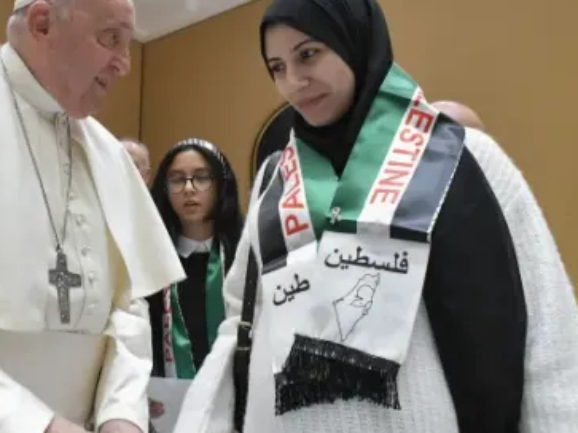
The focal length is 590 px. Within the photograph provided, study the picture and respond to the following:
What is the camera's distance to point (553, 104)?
109 inches

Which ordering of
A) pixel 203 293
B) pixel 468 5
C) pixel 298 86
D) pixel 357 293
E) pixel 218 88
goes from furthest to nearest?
pixel 218 88, pixel 468 5, pixel 203 293, pixel 298 86, pixel 357 293

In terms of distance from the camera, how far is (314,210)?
38.2 inches

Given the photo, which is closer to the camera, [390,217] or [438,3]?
[390,217]

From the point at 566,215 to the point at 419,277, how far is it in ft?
6.69

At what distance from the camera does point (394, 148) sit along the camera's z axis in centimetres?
98

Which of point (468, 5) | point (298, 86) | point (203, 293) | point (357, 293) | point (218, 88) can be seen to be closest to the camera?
point (357, 293)

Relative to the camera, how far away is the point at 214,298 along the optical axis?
2038mm

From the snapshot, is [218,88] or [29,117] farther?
[218,88]

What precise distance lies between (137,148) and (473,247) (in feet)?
6.82

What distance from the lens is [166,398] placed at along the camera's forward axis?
5.35 feet

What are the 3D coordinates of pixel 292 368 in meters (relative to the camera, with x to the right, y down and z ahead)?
(0.00, 0.22, 0.87)

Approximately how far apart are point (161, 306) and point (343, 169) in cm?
120

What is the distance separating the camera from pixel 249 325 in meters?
1.06

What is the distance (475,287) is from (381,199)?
7.2 inches

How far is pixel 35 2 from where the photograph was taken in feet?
3.54

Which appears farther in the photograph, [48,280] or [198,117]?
[198,117]

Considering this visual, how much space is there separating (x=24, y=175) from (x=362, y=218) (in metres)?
0.60

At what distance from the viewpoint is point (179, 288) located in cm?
206

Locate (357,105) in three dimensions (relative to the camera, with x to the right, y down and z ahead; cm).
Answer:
(12, -19, 104)

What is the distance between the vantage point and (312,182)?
1017mm

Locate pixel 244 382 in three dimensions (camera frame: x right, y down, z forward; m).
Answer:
(-0.08, 0.30, 1.05)

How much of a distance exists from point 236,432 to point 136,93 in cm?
350
